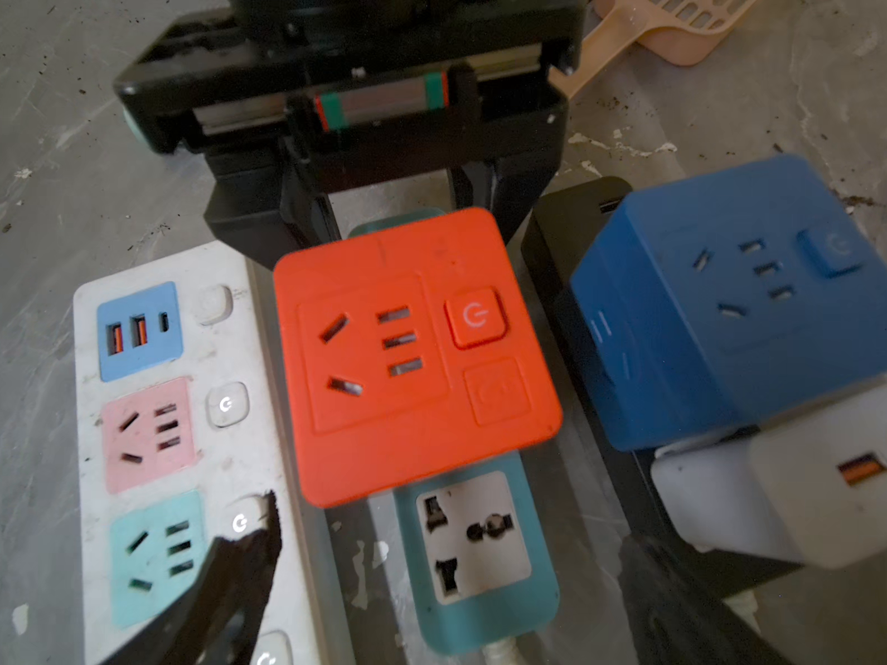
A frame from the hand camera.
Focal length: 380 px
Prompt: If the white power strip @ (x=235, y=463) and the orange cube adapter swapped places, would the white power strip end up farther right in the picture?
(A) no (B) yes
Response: B

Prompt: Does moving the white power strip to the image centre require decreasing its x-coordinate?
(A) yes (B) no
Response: B

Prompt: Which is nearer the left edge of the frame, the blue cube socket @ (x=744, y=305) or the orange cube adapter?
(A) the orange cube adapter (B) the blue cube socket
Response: A

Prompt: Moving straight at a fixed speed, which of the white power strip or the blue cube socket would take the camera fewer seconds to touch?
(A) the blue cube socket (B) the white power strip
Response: A

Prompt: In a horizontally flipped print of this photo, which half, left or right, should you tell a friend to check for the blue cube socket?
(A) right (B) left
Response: B

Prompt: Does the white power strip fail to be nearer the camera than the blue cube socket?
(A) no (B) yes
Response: B

